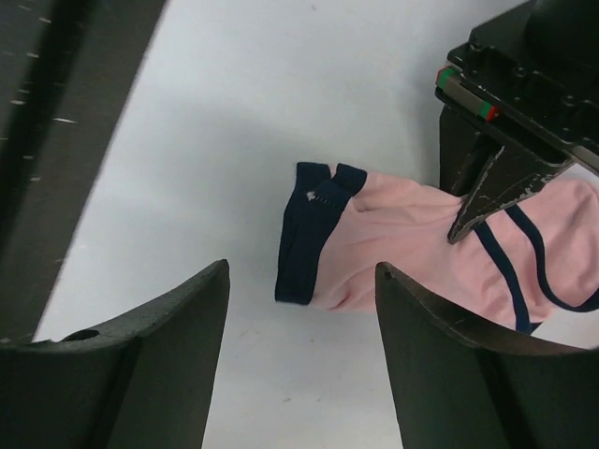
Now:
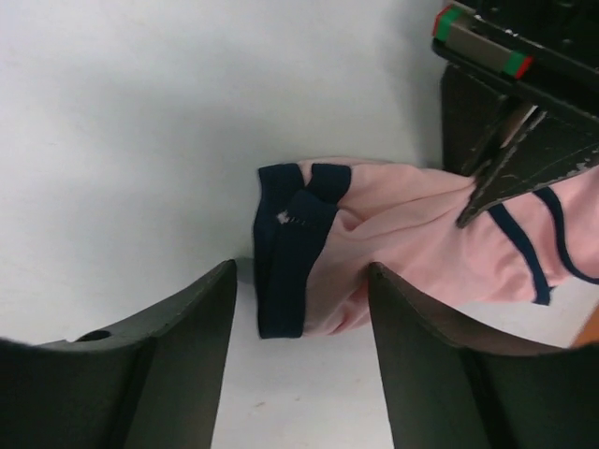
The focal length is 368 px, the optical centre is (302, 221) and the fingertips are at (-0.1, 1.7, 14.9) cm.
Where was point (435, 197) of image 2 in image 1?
[429, 207]
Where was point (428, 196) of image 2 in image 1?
[423, 205]
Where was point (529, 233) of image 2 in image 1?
[514, 262]
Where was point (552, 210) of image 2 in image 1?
[534, 244]
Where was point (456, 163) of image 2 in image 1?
[448, 184]
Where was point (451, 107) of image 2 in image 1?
[445, 138]
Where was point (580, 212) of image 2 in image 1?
[560, 249]
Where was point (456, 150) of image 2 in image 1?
[448, 173]
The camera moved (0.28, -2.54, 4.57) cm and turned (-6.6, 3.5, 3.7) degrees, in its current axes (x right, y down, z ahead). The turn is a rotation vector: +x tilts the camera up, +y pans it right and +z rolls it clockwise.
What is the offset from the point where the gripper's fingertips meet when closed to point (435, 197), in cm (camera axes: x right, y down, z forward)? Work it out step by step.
Match in image 1: (429, 207)
Lens distortion: small
Corrected for the turn = (429, 207) rotated by (6.6, -3.5, -3.7) degrees = (403, 157)
Shift in y = 157 − 197 = -40 px
Pixels from centre = 157 − 221 = -64 px
Depth = (focal length × move down − pixels from centre × move ahead) ÷ shift = (368 × (-2.54) − (-64) × 4.57) ÷ (-40) = (-934.72 − (-292.48)) ÷ (-40) = -642.24 ÷ (-40) = 16.1 cm
Right of the camera = (x − centre x) × depth ÷ focal length = (435 − 302) × 16.1 ÷ 368 = 5.8 cm
Down from the camera = (y − centre y) × depth ÷ focal length = (197 − 221) × 16.1 ÷ 368 = -1.1 cm
From the fingertips = (right, down, depth) − fingertips = (5.8, -1.1, 16.1) − (-0.1, 1.7, 14.9) = (5.9, -2.8, 1.2) cm
If I closed now, would that point be between the fingertips? no
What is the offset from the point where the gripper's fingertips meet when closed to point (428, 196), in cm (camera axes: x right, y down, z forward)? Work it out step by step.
Match in image 1: (423, 205)
Lens distortion: small
Corrected for the turn = (423, 205) rotated by (6.6, -3.5, -3.7) degrees = (397, 156)
Shift in y = 156 − 196 = -40 px
Pixels from centre = 156 − 221 = -65 px
Depth = (focal length × move down − pixels from centre × move ahead) ÷ shift = (368 × (-2.54) − (-65) × 4.57) ÷ (-40) = (-934.72 − (-297.05)) ÷ (-40) = -637.67 ÷ (-40) = 15.9 cm
Right of the camera = (x − centre x) × depth ÷ focal length = (428 − 302) × 15.9 ÷ 368 = 5.4 cm
Down from the camera = (y − centre y) × depth ÷ focal length = (196 − 221) × 15.9 ÷ 368 = -1.1 cm
From the fingertips = (right, down, depth) − fingertips = (5.4, -1.1, 15.9) − (-0.1, 1.7, 14.9) = (5.5, -2.8, 1.0) cm
If I closed now, would that point be between the fingertips? no
